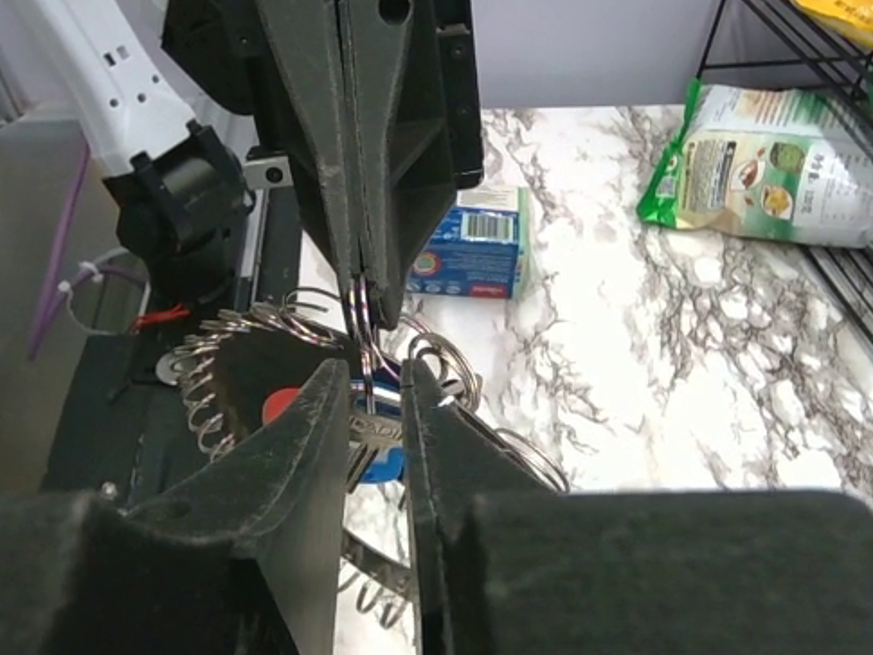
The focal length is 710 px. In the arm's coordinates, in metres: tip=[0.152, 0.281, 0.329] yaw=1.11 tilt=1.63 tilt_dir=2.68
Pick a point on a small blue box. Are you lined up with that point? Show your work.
Small blue box: at (476, 256)
Going straight down, the gripper lands: below the image
Error right in the image ≈ 0.072 m
Error up in the image ≈ 0.306 m
Image right, in the arm's axes = (cos(yaw), sin(yaw)) = (cos(1.11), sin(1.11)) = (0.445, 0.896)
Image up, in the arm's axes = (-sin(yaw), cos(yaw)) = (-0.896, 0.445)
Move = error right * image right + error up * image up = 0.072 * (0.445, 0.896) + 0.306 * (-0.896, 0.445) = (-0.242, 0.201) m
Target = tip + move = (0.152, 0.281) + (-0.242, 0.201) = (-0.090, 0.482) m
Length of the move = sqrt((-0.242)^2 + 0.201^2) = 0.315 m
Lined up (within 0.02 m)? 0.315 >= 0.02, so no
